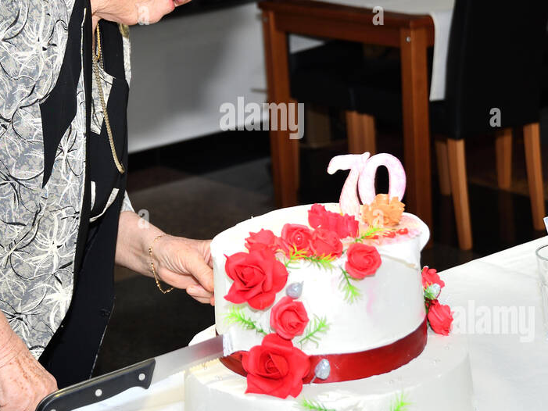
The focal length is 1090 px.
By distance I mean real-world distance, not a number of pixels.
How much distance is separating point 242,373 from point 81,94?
50 centimetres

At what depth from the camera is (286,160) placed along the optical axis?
178 inches

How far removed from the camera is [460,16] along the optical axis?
3.64 metres

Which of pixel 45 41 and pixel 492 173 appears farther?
pixel 492 173

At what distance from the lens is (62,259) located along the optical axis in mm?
1431

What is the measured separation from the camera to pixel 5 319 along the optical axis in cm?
128

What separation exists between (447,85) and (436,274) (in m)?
2.61

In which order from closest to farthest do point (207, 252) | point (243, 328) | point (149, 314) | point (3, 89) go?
point (243, 328), point (3, 89), point (207, 252), point (149, 314)

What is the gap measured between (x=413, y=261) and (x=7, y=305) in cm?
60

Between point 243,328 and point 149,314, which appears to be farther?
point 149,314

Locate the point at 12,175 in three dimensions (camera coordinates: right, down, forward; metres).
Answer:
(-0.32, -0.04, 1.31)

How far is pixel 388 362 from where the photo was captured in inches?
41.1

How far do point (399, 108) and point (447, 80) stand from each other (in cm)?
30

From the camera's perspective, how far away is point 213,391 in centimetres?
104

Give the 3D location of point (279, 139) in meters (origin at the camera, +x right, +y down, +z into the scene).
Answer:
(0.02, -0.27, 4.47)

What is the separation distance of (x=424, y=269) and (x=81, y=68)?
1.68 ft

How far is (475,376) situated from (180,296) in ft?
8.16

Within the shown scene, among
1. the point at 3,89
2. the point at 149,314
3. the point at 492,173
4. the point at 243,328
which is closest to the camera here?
the point at 243,328

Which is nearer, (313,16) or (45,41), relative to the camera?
(45,41)

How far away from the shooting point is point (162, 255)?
62.3 inches

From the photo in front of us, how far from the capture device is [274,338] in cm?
101

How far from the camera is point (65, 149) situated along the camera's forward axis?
1.38 m

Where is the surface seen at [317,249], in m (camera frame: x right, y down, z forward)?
(0.04, 0.04, 1.02)
